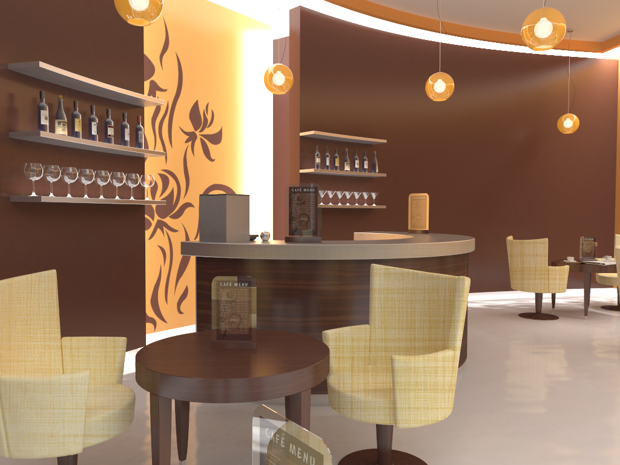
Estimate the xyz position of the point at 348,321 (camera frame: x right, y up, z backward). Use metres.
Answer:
(0.26, -0.60, -3.61)

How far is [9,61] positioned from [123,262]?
179 centimetres

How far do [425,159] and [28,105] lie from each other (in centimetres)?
546

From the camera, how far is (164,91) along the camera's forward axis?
587cm

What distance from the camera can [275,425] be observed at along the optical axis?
79cm

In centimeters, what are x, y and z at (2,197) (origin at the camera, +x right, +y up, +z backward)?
(-200, 23, -348)

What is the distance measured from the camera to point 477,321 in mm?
6531

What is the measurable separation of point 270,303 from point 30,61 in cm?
235

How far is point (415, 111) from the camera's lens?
766 cm

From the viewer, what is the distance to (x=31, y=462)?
2.80m

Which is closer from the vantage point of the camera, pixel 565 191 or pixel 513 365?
pixel 513 365

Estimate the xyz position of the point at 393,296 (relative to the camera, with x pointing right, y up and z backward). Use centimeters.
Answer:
(47, -36, -302)

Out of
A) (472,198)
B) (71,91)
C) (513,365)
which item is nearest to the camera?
(71,91)

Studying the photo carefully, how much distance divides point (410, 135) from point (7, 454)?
6.52 metres

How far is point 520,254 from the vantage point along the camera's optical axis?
661cm

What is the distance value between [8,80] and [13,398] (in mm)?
2360

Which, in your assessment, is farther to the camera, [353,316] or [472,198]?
[472,198]

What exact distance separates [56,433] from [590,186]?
8693 mm

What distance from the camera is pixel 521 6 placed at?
697 cm

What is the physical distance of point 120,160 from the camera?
455 cm

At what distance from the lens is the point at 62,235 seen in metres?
4.01

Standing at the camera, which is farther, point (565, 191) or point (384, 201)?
point (565, 191)

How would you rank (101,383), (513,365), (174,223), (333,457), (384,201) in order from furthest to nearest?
1. (384,201)
2. (174,223)
3. (513,365)
4. (333,457)
5. (101,383)
